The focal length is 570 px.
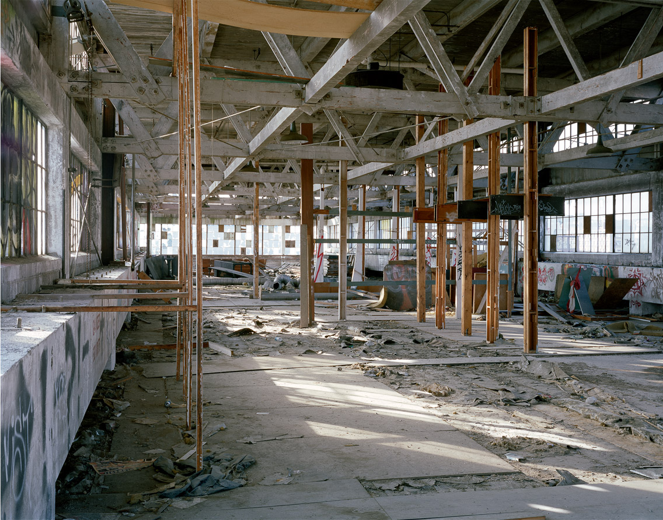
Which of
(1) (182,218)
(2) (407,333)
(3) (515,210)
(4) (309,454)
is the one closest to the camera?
(4) (309,454)

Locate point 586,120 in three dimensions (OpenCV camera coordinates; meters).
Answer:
(4.16, -2.27, 9.28)

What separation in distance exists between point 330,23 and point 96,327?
4.12m

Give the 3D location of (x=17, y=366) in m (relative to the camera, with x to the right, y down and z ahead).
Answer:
(-1.51, 0.51, 2.74)

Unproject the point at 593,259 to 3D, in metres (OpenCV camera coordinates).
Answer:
(9.20, -0.03, 20.03)

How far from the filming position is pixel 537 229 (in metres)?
9.67

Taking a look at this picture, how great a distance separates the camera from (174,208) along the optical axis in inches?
1566

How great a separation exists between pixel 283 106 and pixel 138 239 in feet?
110

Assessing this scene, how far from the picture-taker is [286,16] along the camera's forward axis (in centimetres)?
564

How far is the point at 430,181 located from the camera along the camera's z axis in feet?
60.0

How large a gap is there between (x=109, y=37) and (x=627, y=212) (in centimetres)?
1676

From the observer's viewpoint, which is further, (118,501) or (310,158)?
(310,158)

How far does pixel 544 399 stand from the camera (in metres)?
7.00

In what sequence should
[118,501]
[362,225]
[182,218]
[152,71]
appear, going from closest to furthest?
[118,501], [182,218], [152,71], [362,225]

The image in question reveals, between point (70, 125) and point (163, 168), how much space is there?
7473mm

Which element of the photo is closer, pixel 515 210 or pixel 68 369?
pixel 68 369

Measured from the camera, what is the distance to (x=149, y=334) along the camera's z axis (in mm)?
12305

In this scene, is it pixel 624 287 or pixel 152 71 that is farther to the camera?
pixel 624 287

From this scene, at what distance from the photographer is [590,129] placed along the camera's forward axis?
1841 cm

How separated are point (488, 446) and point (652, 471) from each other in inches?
52.5

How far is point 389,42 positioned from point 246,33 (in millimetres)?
2849

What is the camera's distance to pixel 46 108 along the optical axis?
6809 mm

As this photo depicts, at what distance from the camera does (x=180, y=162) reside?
6.64 m
